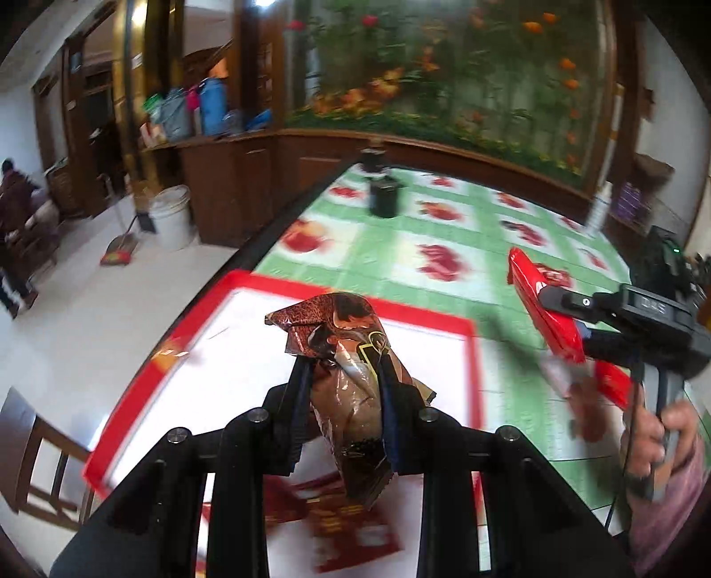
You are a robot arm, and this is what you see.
Find a crinkled brown snack packet and give the pixel.
<350, 378>
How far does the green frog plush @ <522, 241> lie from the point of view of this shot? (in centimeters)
I can't spot any green frog plush.
Where in the image do you see a black jar, and how far from the camera (in centimeters)?
<384, 195>, 43.7 centimetres
